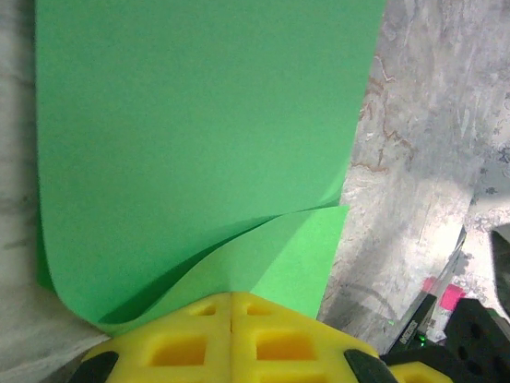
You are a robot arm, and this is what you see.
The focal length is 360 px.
how far sideways is the green paper at x=202, y=78 from the tool tip Answer: Left by 0.5 centimetres
